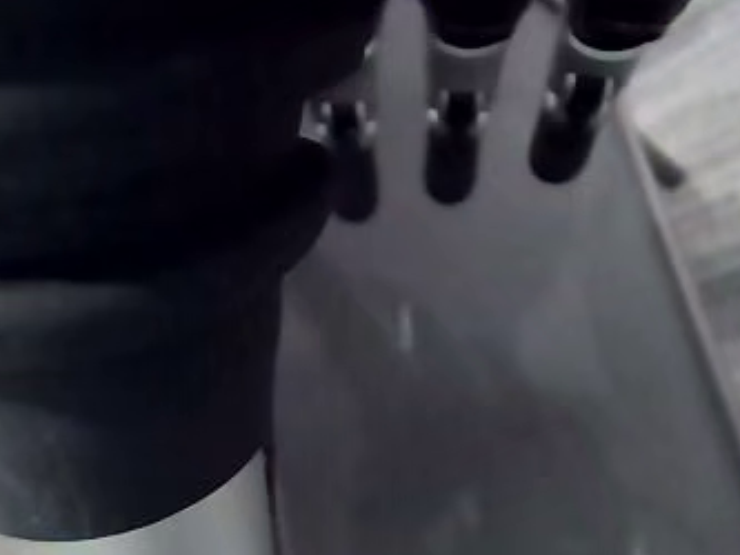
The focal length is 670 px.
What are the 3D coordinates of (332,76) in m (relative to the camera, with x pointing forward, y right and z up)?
(0.068, -0.004, 0.021)

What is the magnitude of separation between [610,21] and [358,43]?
54mm

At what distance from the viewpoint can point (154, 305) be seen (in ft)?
0.197

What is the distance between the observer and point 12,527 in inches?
2.87

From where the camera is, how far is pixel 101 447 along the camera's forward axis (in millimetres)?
69

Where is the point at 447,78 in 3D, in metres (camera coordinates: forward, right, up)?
(0.144, 0.017, 0.043)

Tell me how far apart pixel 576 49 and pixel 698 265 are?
551mm

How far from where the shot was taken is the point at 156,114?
5.3 centimetres

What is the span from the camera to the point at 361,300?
206 mm

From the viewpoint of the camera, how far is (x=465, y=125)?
0.528ft

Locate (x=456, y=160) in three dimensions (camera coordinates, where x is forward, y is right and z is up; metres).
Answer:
(0.172, 0.022, 0.030)

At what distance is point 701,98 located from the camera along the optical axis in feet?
2.045

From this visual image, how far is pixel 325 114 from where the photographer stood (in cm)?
13.1

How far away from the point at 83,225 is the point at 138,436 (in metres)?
0.025

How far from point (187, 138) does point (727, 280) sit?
25.58 inches

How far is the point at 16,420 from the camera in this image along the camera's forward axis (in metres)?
0.065

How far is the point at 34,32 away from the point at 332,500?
149 millimetres

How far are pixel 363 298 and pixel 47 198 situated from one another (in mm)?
156
